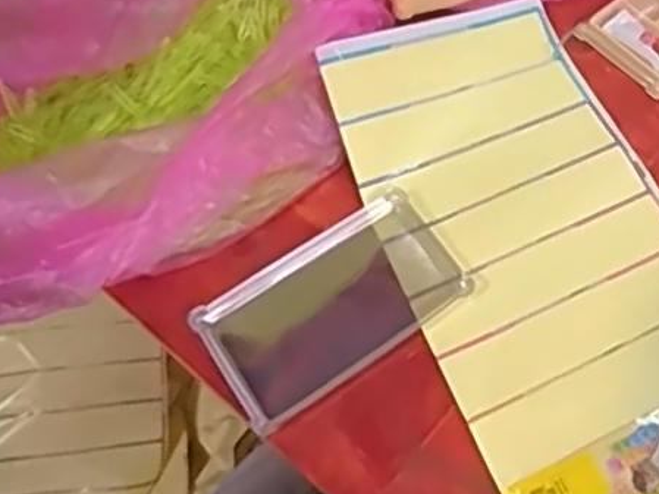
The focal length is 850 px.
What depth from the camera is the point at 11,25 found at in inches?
21.08

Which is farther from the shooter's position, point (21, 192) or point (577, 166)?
point (577, 166)

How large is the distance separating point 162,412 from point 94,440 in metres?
0.065

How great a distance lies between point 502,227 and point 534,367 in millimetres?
91

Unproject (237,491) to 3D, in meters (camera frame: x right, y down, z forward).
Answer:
(-0.061, 0.177, 0.680)

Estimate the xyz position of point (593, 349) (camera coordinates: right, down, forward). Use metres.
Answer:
(0.153, 0.060, 0.484)

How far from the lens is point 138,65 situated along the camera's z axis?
58.2 cm

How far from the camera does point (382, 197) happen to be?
0.531m

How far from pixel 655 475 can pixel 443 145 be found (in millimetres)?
236

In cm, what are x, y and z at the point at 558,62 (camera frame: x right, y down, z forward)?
(16.0, -12.9, 57.2)

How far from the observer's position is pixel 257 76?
0.518 metres

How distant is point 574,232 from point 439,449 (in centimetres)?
15.4

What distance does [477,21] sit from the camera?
1.878 feet

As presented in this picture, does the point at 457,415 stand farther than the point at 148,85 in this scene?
No

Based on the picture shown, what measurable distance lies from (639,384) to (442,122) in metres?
0.207

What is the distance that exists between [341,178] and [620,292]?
189 mm

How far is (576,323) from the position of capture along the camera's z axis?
1.615ft

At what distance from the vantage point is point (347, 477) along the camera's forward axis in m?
0.475

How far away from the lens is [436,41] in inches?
22.17

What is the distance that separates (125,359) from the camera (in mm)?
957
